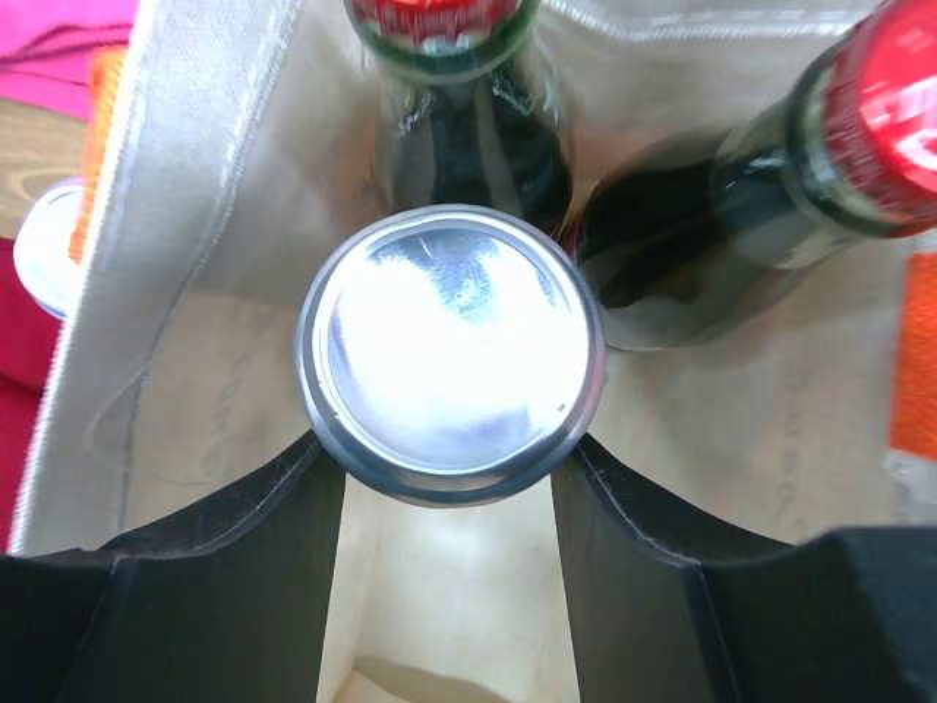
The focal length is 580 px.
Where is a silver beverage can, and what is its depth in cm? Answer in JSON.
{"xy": [450, 343], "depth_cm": 10.4}
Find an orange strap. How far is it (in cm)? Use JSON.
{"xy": [106, 59], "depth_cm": 9.6}
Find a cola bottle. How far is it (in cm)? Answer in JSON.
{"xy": [684, 245], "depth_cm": 12.4}
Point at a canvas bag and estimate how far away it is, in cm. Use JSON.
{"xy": [236, 183], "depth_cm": 12.5}
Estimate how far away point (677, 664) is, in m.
0.063
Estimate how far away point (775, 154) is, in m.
0.083
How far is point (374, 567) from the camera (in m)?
0.351
